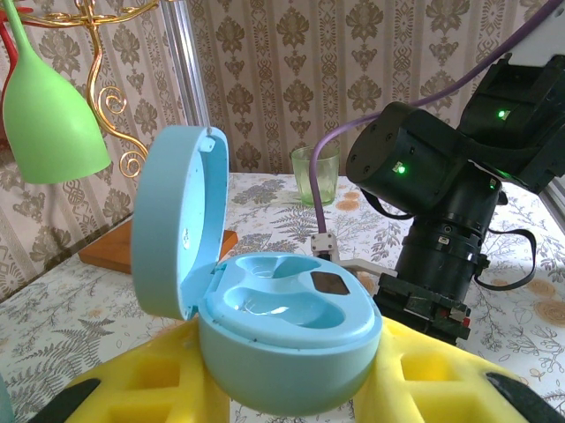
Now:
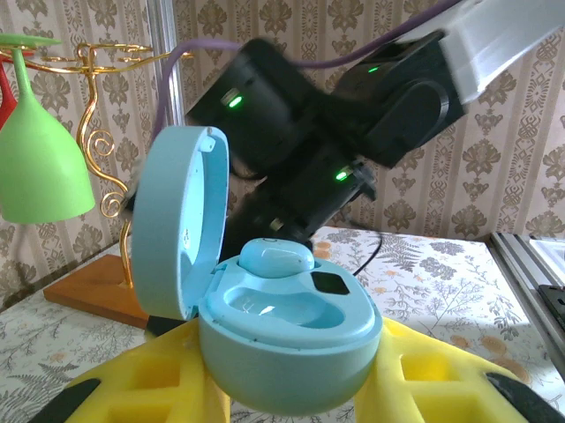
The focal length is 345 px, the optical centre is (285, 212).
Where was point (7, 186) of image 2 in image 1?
[20, 147]
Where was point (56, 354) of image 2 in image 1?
[94, 311]
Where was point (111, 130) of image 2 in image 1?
[126, 91]
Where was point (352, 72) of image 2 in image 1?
moved
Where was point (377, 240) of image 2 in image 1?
hidden
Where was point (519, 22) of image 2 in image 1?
out of view
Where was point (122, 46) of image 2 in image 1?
out of view
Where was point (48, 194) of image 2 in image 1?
[61, 152]
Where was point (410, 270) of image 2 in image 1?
hidden
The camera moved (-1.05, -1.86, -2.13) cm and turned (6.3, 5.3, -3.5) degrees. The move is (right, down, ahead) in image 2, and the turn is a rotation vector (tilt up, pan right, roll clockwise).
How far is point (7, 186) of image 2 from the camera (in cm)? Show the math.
Match in image 1: (20, 147)
Lens distortion: small
Without the rotation = (20, 147) rotated by (-6.3, -5.3, 3.5) degrees = (-25, 164)
Shift in x = -25 - 7 = -32 px
Pixels from centre = -25 - 285 = -310 px
Depth = (focal length * move right - pixels from centre * move ahead) / shift = (345 * (-1.05) - (-310) * (-2.13)) / (-32) = (-362.25 - 660.3) / (-32) = -1022.55 / (-32) = 32.0 cm
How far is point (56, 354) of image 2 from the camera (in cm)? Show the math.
Match in image 1: (94, 311)
Lens distortion: small
Without the rotation = (94, 311) rotated by (-6.3, -5.3, 3.5) degrees = (34, 347)
Shift in x = 34 - 56 = -22 px
Pixels from centre = 34 - 285 = -251 px
Depth = (focal length * move right - pixels from centre * move ahead) / shift = (345 * (-1.05) - (-251) * (-2.13)) / (-22) = (-362.25 - 534.63) / (-22) = -896.88 / (-22) = 40.8 cm
